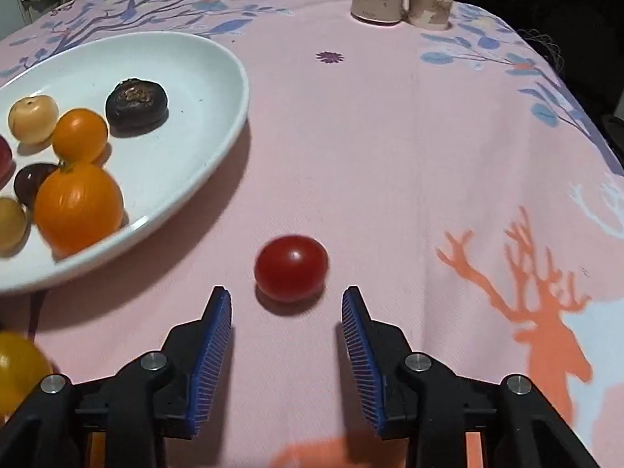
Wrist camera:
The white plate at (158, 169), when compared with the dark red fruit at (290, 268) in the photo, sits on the left.
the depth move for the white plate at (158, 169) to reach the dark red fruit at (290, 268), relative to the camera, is closer
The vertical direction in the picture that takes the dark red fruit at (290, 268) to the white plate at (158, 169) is up.
